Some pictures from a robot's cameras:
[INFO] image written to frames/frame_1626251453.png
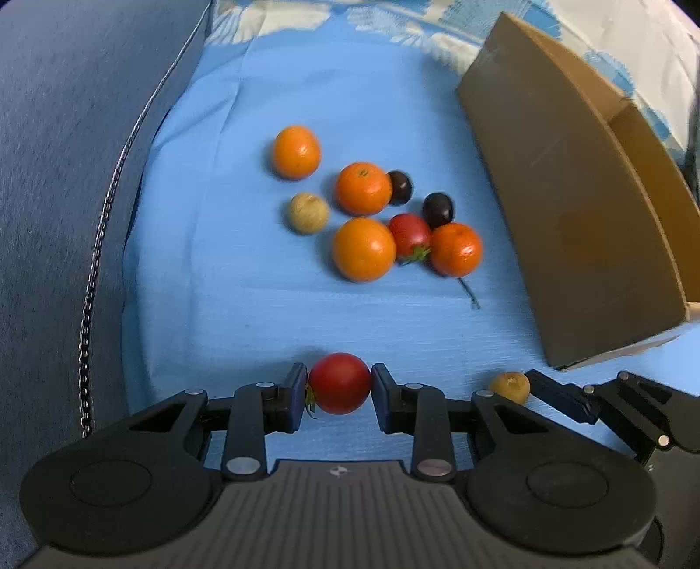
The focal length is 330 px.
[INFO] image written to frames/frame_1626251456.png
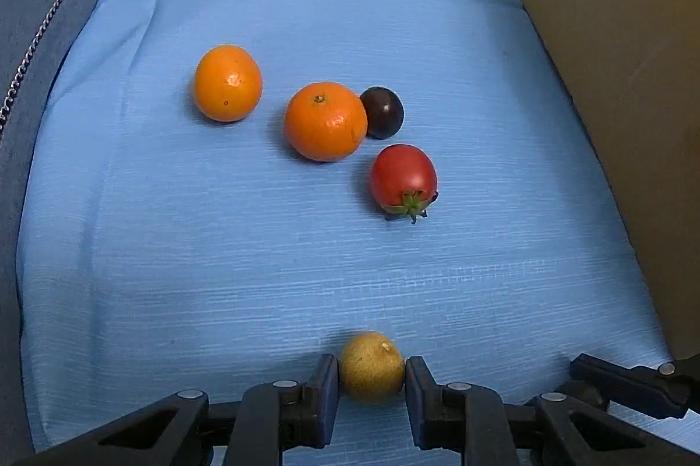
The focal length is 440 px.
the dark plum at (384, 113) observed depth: 21.1 centimetres.
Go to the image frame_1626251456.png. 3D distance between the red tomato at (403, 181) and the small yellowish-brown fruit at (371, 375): 8.8 centimetres.
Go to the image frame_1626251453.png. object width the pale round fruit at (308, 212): 2.8 centimetres.
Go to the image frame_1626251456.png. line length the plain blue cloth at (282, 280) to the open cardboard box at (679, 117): 22.0 centimetres.
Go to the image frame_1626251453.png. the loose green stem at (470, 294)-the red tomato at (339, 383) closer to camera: The red tomato.
